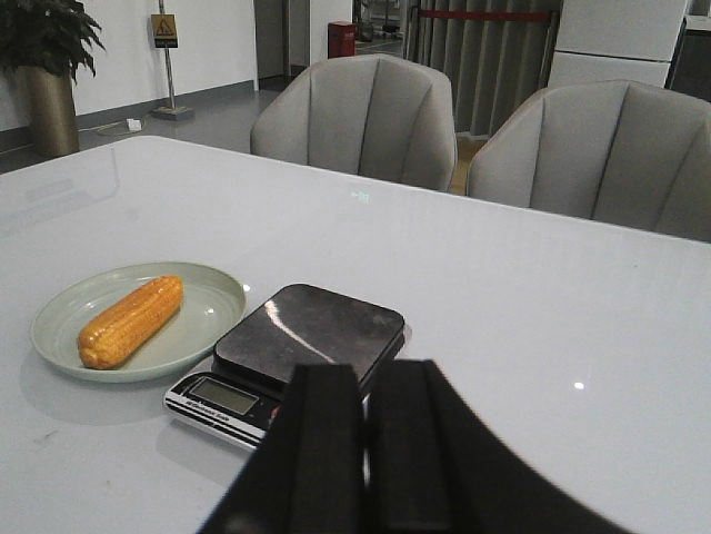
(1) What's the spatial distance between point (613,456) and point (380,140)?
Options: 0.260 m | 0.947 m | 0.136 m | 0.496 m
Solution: 0.947 m
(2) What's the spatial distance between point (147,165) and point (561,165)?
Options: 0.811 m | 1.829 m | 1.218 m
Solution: 0.811 m
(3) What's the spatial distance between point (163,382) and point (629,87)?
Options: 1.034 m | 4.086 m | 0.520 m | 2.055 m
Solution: 1.034 m
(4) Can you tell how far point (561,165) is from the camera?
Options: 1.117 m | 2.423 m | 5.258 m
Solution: 1.117 m
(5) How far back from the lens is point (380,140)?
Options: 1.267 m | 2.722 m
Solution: 1.267 m
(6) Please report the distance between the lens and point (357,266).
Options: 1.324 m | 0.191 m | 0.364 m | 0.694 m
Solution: 0.694 m
